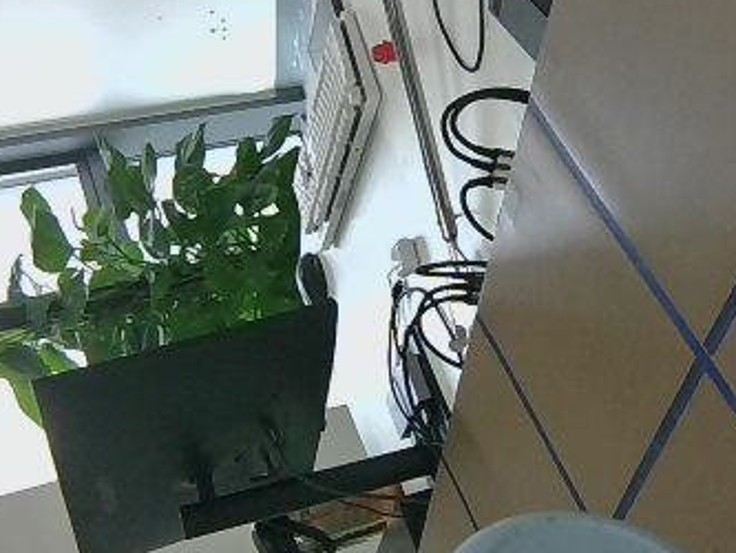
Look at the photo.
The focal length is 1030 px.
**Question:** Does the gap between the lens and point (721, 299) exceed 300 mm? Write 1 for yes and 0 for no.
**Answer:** 1

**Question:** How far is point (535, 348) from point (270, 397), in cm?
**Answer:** around 46.7 cm

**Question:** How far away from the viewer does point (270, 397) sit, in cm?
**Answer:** around 119.4 cm

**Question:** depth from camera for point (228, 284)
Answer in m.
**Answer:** around 3.122 m

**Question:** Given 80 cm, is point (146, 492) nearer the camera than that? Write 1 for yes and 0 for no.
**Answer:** 0

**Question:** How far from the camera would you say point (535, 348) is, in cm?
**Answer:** around 80.5 cm

